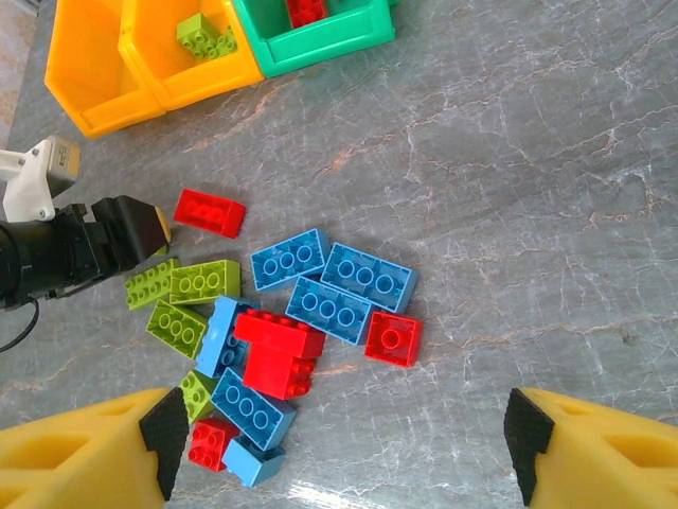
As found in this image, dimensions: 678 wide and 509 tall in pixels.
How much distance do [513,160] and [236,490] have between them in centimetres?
33.1

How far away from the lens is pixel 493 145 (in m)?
0.300

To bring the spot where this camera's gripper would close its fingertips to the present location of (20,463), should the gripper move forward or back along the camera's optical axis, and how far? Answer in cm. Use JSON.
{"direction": "back", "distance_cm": 2.8}

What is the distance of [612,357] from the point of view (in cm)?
24.5

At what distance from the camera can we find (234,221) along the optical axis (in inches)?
14.56

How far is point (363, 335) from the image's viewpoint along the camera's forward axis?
0.291 metres

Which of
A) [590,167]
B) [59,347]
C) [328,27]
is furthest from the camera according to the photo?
[59,347]

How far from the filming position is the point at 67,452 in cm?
7.0

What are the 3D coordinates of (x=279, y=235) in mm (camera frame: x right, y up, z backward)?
(-56, 13, -362)

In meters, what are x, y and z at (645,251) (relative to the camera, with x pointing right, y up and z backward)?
(0.183, -0.001, -0.249)

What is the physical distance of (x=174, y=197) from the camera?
427mm

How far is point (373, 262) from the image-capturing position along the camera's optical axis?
1.006 feet

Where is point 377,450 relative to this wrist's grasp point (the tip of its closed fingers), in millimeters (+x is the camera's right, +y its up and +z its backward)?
(24, -106, -198)

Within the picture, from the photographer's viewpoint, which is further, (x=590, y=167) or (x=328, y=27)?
(x=328, y=27)

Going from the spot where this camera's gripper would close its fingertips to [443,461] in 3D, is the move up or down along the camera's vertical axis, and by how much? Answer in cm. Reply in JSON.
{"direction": "down", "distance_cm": 10.4}

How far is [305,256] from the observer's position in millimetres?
331

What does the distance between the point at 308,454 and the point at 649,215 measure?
0.929ft

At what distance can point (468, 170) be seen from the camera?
30.4 cm

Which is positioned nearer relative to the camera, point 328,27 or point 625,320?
point 625,320

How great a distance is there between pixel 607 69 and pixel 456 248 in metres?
0.157

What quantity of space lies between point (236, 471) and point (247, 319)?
109 mm

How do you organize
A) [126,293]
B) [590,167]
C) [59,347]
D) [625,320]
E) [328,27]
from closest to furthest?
1. [625,320]
2. [590,167]
3. [328,27]
4. [126,293]
5. [59,347]

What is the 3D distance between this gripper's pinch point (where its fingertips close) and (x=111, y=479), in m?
0.047

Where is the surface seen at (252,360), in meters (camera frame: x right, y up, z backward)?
(-0.068, -0.082, -0.312)

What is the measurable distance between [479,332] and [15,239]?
0.329m

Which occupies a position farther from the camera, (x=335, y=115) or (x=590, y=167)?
(x=335, y=115)

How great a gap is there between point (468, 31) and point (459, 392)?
27.4 centimetres
